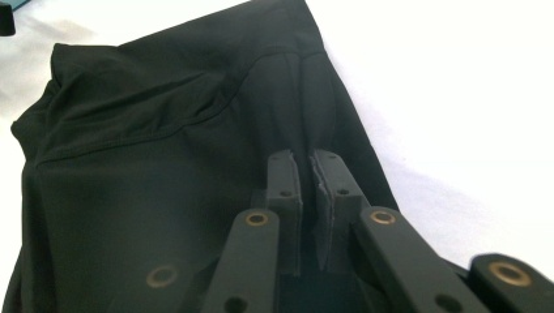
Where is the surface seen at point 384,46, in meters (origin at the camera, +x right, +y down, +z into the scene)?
(0.072, -0.074, 0.189)

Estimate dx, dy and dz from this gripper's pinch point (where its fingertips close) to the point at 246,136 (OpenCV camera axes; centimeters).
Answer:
(-2.6, -1.8, 5.4)

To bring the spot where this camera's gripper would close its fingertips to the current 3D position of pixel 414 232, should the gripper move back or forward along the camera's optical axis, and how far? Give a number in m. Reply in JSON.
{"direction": "back", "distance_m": 0.048}

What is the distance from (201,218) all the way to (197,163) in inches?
1.47

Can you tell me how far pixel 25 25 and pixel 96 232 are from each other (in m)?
0.268

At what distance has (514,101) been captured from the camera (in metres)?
0.154

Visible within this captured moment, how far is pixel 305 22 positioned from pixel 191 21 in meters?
0.090

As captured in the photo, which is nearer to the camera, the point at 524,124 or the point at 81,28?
the point at 524,124

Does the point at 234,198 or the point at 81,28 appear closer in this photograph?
the point at 234,198

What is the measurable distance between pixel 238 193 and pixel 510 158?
13.7 cm

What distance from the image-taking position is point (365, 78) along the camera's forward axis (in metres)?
0.180

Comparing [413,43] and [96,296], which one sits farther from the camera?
[413,43]

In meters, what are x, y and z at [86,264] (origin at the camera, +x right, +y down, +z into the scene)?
(-0.099, 0.057, 0.147)

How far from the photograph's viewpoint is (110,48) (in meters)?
0.230

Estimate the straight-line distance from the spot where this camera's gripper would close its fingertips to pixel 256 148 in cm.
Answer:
5.3

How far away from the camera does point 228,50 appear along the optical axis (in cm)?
19.8

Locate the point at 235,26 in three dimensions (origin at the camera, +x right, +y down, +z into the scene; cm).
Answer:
(-2.9, -9.4, 20.5)

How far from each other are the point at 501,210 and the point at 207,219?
0.138 metres

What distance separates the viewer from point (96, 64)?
0.217 meters

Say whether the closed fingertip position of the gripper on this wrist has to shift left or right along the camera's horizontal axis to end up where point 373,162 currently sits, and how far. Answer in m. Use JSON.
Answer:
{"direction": "right", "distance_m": 0.039}

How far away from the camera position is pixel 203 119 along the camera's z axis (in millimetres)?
179

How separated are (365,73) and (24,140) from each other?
24.0cm

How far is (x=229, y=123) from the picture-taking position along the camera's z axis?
17.4 centimetres

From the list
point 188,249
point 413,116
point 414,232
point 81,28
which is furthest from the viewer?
point 81,28

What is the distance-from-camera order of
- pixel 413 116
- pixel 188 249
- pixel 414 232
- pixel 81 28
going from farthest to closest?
pixel 81 28 > pixel 413 116 > pixel 188 249 > pixel 414 232

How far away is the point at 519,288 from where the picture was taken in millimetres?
50

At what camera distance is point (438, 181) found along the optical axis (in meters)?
0.142
